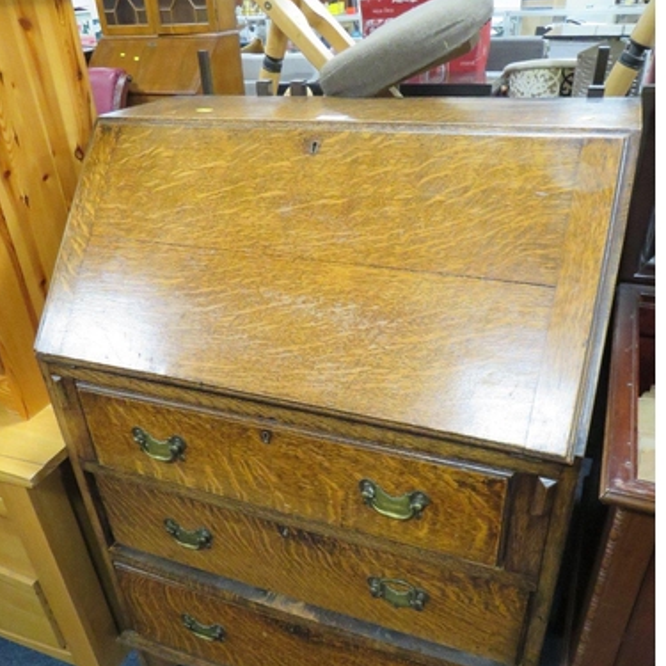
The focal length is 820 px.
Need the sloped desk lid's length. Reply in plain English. Looks like 74.1 centimeters.
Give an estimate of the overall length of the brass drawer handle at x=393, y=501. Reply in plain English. I'd say 8.7 centimeters.
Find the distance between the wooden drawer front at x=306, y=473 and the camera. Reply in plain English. Its depth is about 116.1 centimeters.
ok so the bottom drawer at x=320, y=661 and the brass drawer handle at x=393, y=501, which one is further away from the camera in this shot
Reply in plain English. the bottom drawer
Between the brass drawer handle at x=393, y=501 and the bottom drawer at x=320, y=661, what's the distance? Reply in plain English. I get 44.3 centimeters.
